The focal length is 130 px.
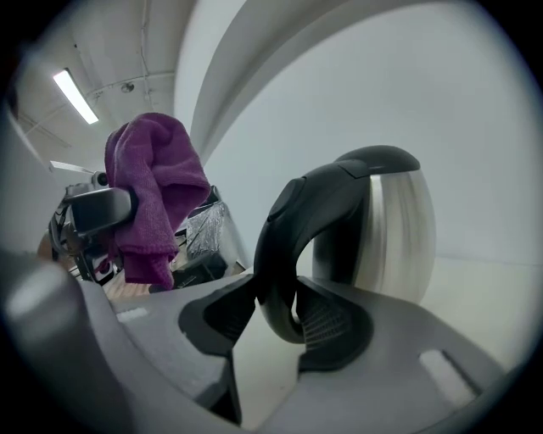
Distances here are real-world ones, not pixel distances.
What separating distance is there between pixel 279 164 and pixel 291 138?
0.09m

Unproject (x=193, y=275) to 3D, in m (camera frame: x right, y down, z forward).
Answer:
(-0.529, 0.398, 0.715)

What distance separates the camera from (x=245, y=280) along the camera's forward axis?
0.310 ft

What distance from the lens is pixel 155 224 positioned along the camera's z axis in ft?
0.23

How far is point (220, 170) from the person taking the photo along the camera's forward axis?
0.83 metres

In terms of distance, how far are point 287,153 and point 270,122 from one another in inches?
4.77

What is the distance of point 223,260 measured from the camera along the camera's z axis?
896mm

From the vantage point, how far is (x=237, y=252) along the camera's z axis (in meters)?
1.00

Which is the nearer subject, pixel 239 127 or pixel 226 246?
pixel 239 127

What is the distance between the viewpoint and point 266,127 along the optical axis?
1.235ft

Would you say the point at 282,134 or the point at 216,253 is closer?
the point at 282,134

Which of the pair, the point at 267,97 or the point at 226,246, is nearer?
the point at 267,97

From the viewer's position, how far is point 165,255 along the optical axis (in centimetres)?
7.4

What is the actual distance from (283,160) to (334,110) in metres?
0.20

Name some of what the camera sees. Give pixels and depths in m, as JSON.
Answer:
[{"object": "handle", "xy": [284, 247], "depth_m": 0.096}]

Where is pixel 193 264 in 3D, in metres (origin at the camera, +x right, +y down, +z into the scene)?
(-0.502, 0.314, 0.692)

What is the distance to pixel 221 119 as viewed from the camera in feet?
1.86

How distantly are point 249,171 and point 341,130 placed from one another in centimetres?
41.8
